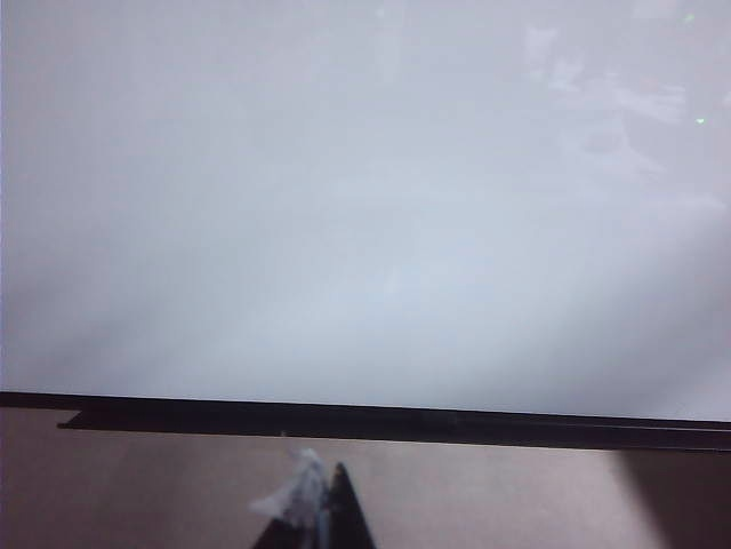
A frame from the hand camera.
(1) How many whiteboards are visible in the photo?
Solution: One whiteboard.
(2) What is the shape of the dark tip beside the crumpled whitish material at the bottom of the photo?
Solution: It is pointed and roughly triangular.
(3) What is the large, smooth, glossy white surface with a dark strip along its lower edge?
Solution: A whiteboard.
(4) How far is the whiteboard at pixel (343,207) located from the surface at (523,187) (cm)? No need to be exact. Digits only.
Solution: 13
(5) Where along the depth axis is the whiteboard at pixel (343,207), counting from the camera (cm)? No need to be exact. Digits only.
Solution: 39
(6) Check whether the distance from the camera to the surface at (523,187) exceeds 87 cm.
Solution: No
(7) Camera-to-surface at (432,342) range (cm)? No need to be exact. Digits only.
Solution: 44
